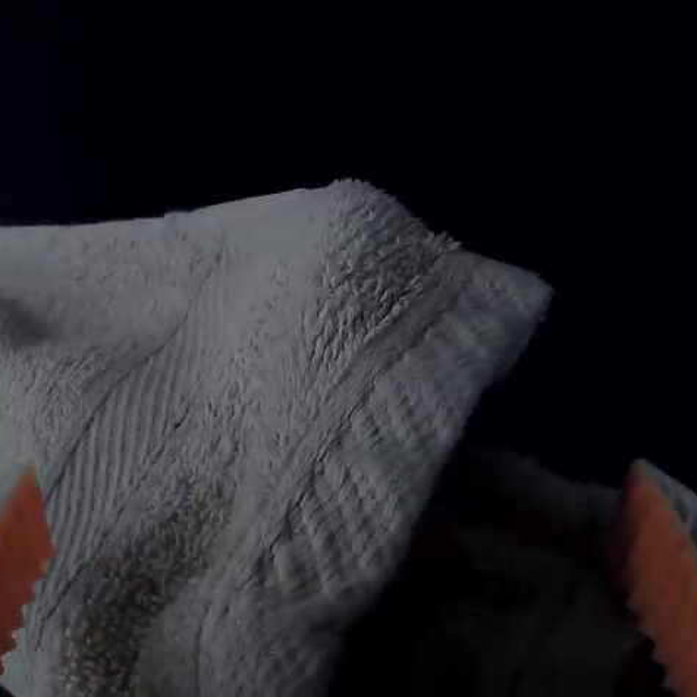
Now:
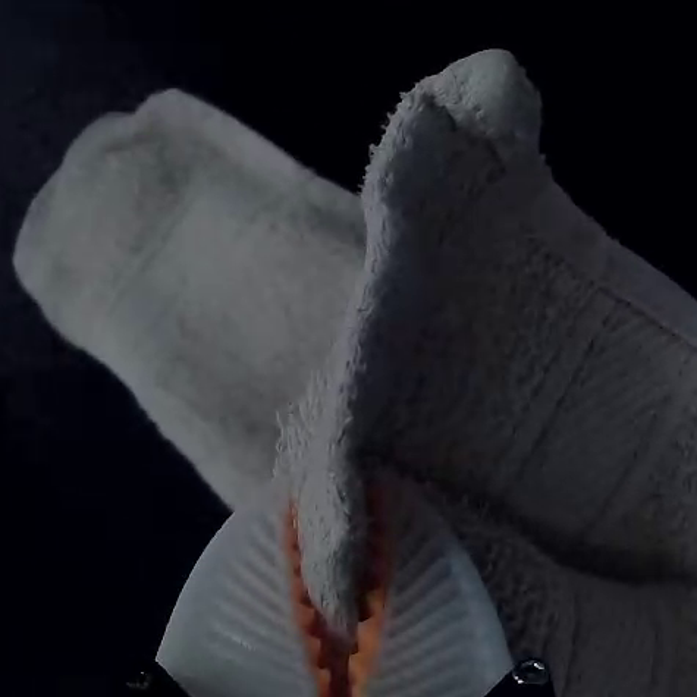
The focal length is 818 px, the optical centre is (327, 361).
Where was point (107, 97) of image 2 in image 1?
out of view
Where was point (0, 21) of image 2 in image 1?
out of view
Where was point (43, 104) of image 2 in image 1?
out of view
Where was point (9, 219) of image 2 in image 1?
out of view
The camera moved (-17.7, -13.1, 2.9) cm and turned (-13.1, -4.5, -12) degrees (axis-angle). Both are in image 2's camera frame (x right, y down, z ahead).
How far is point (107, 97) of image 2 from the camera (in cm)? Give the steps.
Same point in image 1: out of view, so can't triangulate
Depth by eye ~ 34.5 cm
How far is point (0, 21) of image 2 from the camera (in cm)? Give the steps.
Same point in image 1: out of view, so can't triangulate
Depth by eye ~ 42.6 cm
